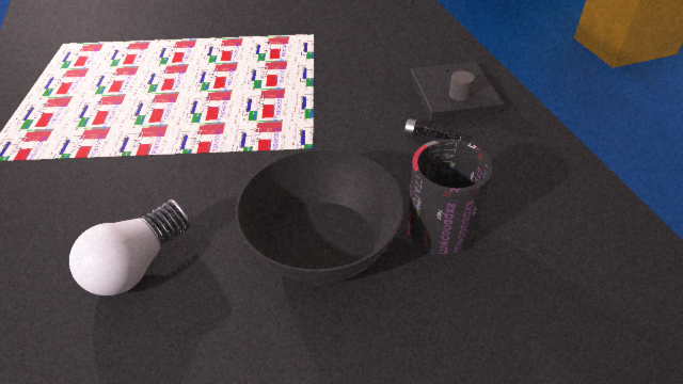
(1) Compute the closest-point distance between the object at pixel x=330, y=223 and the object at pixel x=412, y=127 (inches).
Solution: Roughly 4 inches.
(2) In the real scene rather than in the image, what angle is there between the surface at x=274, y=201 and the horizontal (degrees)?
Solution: Roughly 61°.
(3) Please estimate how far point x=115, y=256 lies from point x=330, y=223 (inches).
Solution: Roughly 6 inches.
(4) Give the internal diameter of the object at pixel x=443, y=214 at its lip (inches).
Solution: Roughly 2 inches.
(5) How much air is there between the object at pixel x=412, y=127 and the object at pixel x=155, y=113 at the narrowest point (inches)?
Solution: Roughly 3 inches.
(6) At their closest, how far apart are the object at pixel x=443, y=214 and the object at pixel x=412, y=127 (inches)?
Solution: Roughly 3 inches.
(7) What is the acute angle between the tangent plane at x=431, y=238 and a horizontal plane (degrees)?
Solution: Roughly 89°.
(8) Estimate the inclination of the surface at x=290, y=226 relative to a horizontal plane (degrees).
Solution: Roughly 0°.
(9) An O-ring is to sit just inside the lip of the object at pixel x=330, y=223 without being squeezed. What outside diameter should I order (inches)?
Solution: Roughly 4 inches.
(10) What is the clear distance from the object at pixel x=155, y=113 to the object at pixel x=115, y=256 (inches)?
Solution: Roughly 4 inches.
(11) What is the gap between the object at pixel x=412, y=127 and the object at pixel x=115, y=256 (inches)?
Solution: Roughly 8 inches.
